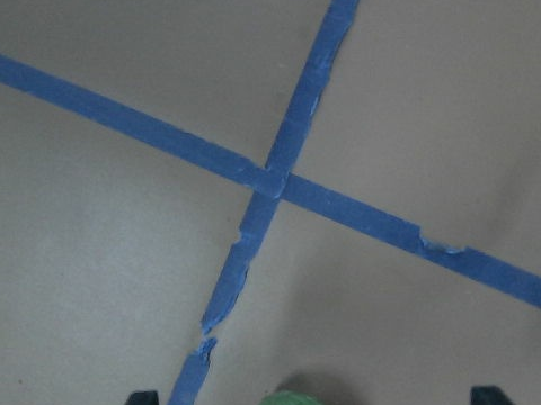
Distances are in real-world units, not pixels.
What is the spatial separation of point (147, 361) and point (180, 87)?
0.105 m

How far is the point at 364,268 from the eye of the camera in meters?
0.186

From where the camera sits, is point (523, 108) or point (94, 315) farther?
point (94, 315)

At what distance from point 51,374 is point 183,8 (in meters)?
0.150

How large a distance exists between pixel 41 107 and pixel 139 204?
0.170 feet

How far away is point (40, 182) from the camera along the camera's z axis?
0.200 metres

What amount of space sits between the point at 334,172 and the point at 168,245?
6.7cm

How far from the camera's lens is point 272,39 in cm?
18.2

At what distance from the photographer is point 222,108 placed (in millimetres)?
187

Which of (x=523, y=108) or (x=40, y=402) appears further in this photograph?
(x=40, y=402)

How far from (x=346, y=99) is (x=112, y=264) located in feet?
0.350

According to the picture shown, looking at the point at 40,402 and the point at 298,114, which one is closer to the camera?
the point at 298,114

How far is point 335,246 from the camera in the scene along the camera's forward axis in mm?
186

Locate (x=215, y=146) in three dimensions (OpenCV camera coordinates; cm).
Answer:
(-2.0, -2.0, 18.9)

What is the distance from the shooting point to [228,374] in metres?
0.198

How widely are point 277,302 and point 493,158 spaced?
3.54 inches

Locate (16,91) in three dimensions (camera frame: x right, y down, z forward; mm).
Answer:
(-95, -42, 198)

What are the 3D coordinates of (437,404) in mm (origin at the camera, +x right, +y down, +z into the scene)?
(61, 73, 188)

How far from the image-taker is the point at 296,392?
19.5cm

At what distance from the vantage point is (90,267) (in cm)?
20.1

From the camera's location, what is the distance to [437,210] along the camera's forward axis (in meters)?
0.180
